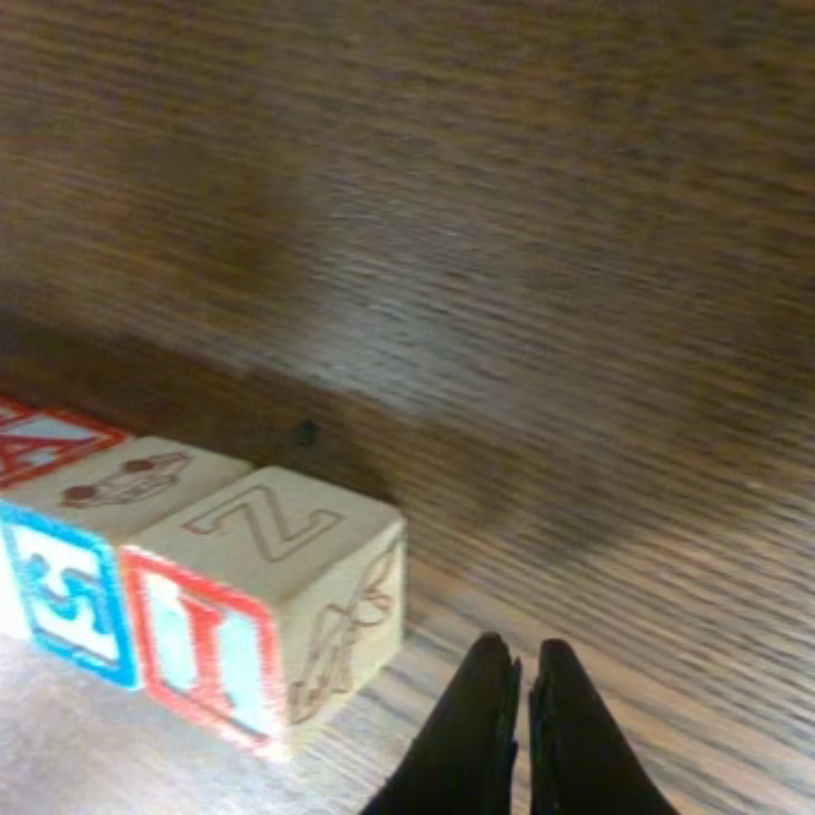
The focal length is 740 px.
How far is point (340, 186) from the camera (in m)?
0.106
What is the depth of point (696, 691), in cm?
10.6
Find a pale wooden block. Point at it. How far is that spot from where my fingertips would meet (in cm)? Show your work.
Where the fingertips would meet: pixel (517, 675), depth ≈ 9.5 cm
Pale wooden block: pixel (266, 573), depth ≈ 10.2 cm
Forward = object depth − fingertip depth = 10.2 − 9.5 = 0.7 cm
Right of the fingertips ≈ -3.5 cm
Down from the fingertips ≈ -1.2 cm
Distance = √(forward² + right² + down²) = √(0.7² + (-3.5)² + (-1.2)²) = 3.8 cm
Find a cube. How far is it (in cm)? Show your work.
Location: (75, 512)
Edge pixels: (41, 646), (149, 437)
Size in the image = √((149 − 41)² + (646 − 437)²) = 235 px
Physical size ≈ 4.0 cm
Depth = focal length × physical size / size in the image = 740 × 4.0 / 235 = 12.6 cm
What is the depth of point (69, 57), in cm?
12.2
